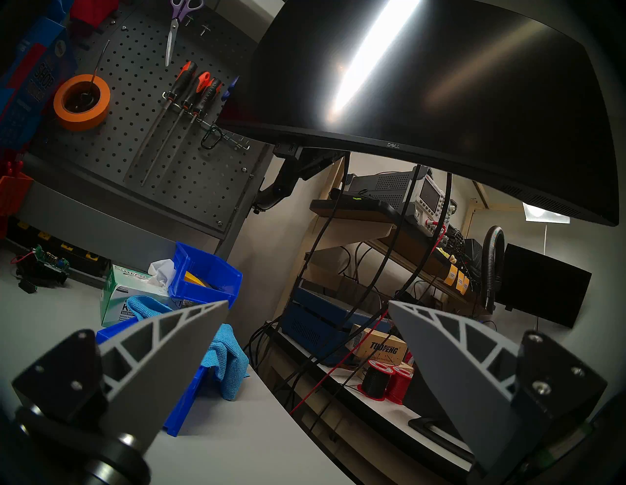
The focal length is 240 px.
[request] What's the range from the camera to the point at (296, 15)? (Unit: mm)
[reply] Looks like 394 millimetres.
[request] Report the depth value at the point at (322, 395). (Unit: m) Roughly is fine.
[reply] Close to 0.50 metres.
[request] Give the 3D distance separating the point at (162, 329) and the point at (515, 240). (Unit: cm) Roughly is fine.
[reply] Approximately 217 centimetres.
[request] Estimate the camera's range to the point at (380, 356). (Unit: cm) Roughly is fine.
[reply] Estimated at 53 centimetres.
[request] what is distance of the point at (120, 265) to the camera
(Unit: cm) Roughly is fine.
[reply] Depth: 45 centimetres.
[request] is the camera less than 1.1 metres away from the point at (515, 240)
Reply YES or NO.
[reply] NO
